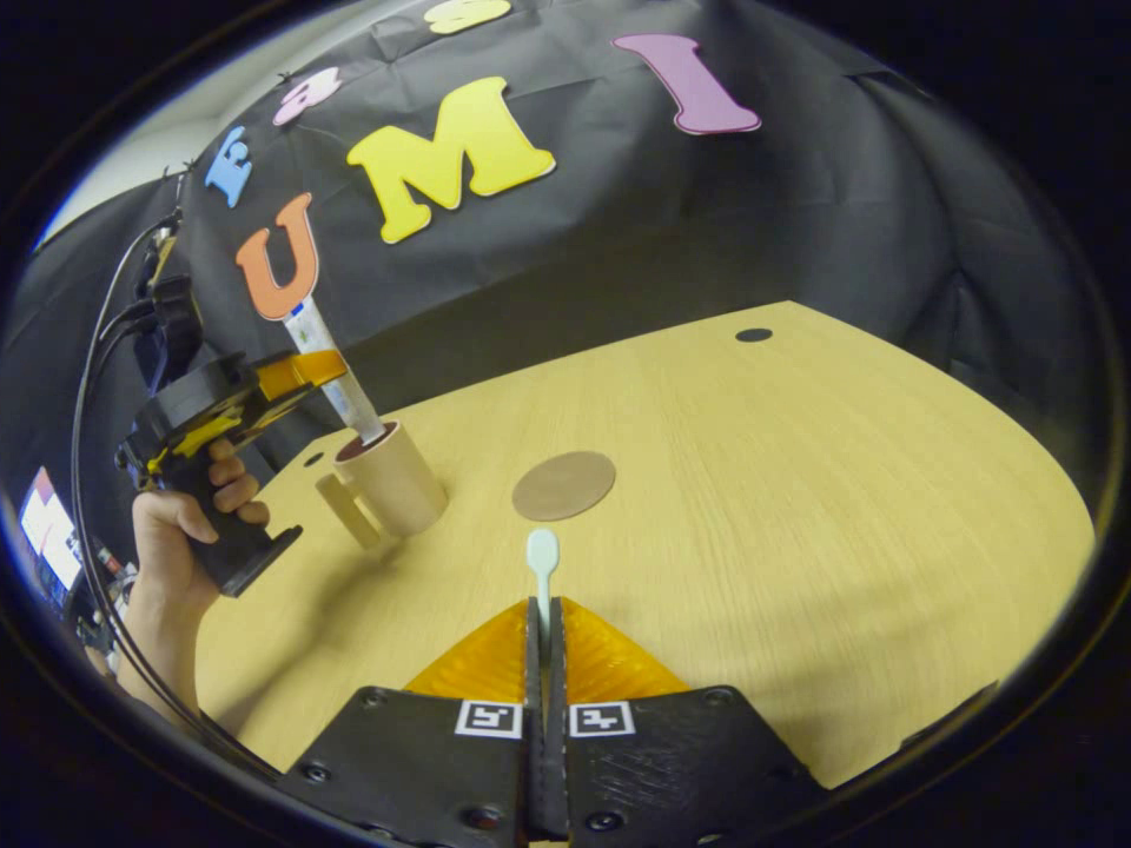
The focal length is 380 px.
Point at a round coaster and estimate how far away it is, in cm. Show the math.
Pixel: (566, 484)
Opposite edges: (514, 506), (613, 466)
Apparent span = sqrt((613 - 514)^2 + (506 - 466)^2) = 107 px
Actual span: about 8.6 cm
Depth = focal length * actual span / apparent span = 380 * 8.6 / 107 = 30.5 cm
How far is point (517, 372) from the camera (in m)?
0.632
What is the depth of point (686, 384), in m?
0.376
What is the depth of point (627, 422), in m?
0.351
